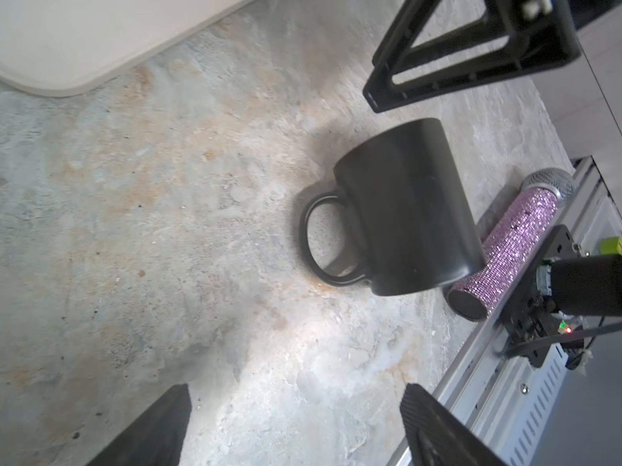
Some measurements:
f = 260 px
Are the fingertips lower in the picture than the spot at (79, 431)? no
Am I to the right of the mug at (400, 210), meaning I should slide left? no
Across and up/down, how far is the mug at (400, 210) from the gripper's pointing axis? right by 2.7 inches; up by 1.1 inches
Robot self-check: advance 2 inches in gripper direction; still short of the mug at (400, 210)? yes
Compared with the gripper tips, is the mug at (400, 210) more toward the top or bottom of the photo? top
